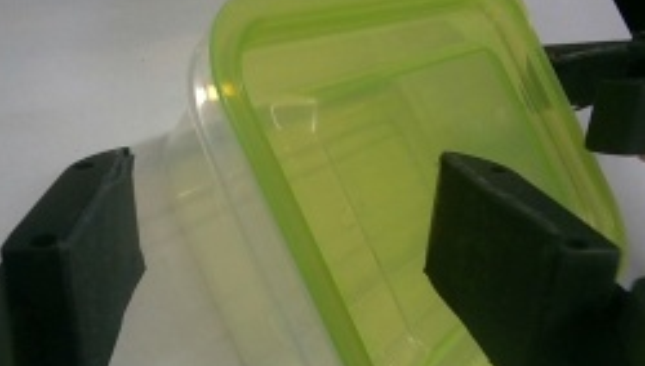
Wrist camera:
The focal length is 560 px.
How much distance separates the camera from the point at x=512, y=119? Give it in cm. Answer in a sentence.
The point at x=512, y=119 is at a depth of 20.6 cm.
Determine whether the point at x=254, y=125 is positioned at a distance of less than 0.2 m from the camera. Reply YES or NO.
YES.
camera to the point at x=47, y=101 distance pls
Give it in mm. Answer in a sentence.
Seen from the camera, the point at x=47, y=101 lies at a depth of 130 mm.
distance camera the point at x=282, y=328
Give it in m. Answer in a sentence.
The depth of the point at x=282, y=328 is 0.154 m.
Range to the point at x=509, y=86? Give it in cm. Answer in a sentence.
The range from the camera to the point at x=509, y=86 is 20.5 cm.
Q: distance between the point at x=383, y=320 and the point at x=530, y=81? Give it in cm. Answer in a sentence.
The direct distance between the point at x=383, y=320 and the point at x=530, y=81 works out to 9.8 cm.
